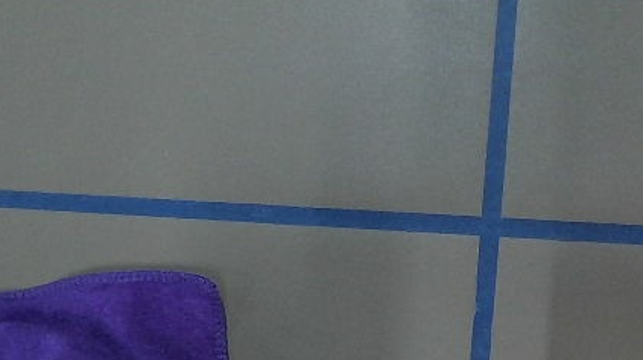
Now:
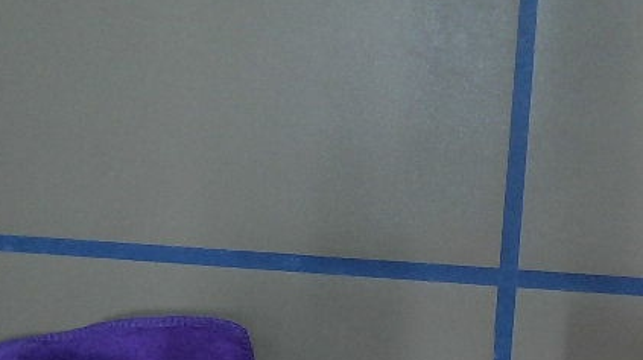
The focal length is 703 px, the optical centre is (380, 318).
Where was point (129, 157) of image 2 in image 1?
[92, 103]
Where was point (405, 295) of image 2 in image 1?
[382, 246]
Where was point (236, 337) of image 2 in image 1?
[205, 293]
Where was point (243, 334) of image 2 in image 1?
[213, 289]
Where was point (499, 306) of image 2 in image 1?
[481, 256]
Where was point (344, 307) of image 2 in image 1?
[318, 260]
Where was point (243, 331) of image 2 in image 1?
[212, 286]
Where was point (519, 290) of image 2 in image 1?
[502, 240]
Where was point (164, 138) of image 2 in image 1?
[128, 83]
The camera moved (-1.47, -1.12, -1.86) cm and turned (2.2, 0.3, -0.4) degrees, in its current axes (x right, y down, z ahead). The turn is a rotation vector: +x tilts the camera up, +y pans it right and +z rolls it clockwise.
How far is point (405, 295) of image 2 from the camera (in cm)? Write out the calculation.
In image 1: (382, 246)
Lens distortion: small
Corrected for the turn = (382, 246) rotated by (-2.2, -0.3, 0.4) degrees = (379, 273)
Parallax in x = 379 - 405 = -26 px
Pixels from centre = 379 - 380 = -1 px
Depth = (focal length × move right - pixels from centre × move ahead) / parallax = (703 × (-1.47) - (-1) × (-1.86)) / (-26) = (-1033.41 - 1.86) / (-26) = -1035.27 / (-26) = 39.8 cm
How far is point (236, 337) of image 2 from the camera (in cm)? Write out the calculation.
In image 1: (205, 293)
Lens distortion: small
Corrected for the turn = (205, 293) rotated by (-2.2, -0.3, 0.4) degrees = (201, 319)
Parallax in x = 201 - 236 = -35 px
Pixels from centre = 201 - 380 = -179 px
Depth = (focal length × move right - pixels from centre × move ahead) / parallax = (703 × (-1.47) - (-179) × (-1.86)) / (-35) = (-1033.41 - 332.94) / (-35) = -1366.35 / (-35) = 39.0 cm
